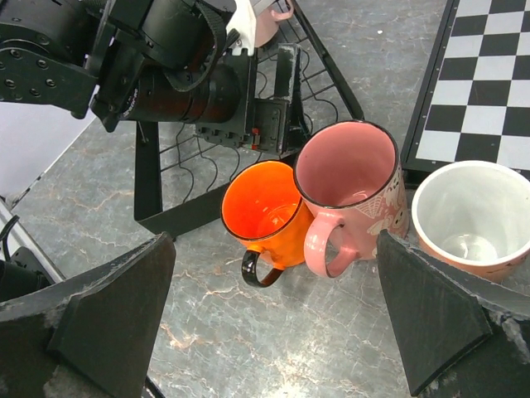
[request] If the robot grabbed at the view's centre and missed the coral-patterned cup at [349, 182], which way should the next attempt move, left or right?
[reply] right
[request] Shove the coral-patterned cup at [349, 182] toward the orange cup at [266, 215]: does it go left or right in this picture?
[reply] left
